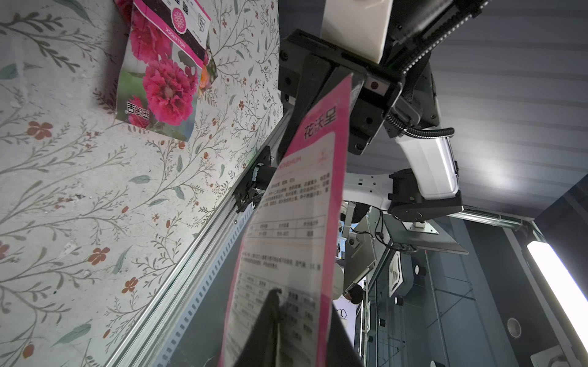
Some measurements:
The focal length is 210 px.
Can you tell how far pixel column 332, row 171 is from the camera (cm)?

Around 9.3 cm.

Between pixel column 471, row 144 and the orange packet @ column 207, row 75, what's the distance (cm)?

Around 76.4 cm.

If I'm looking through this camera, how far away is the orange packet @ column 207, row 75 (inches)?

Around 12.6 in.

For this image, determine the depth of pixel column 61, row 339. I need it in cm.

Around 19.7 cm.

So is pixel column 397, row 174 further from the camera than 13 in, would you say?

Yes.

